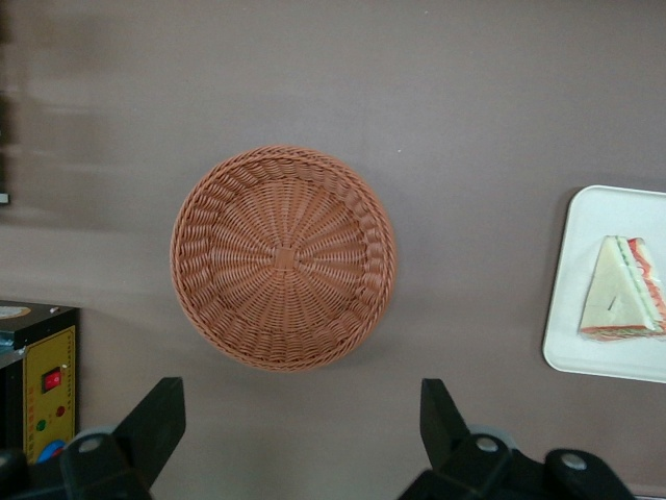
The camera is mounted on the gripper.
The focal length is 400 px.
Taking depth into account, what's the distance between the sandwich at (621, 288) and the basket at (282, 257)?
18.8 inches

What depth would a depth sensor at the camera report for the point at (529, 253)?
22.3 inches

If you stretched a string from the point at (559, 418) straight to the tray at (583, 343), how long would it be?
4.7 inches

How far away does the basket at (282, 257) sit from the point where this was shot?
22.1 inches

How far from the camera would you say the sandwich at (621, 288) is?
22.1 inches

